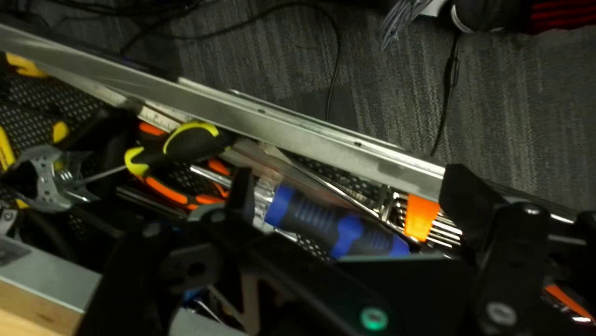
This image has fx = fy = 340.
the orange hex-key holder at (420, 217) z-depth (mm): 250
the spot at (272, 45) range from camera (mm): 1026
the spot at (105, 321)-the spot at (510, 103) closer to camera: spot at (105, 321)
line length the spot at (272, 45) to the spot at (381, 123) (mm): 399
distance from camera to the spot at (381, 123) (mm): 996
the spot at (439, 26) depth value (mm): 931
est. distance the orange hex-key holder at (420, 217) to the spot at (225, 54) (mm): 953
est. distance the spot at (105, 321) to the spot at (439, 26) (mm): 1045
